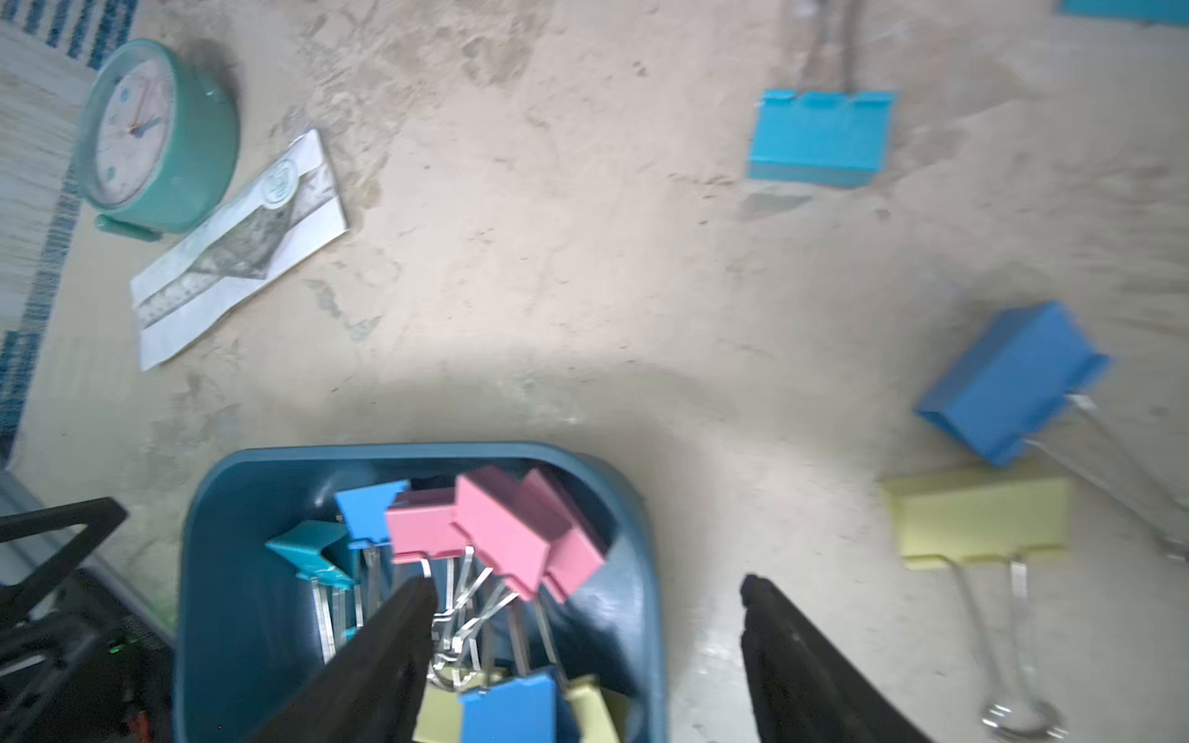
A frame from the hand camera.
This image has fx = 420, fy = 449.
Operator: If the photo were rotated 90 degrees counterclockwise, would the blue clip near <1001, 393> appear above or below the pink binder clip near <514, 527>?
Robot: above
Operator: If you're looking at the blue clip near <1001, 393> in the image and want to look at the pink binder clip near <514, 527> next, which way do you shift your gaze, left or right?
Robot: left
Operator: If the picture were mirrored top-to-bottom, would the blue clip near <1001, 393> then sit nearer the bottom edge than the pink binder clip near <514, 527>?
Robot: yes
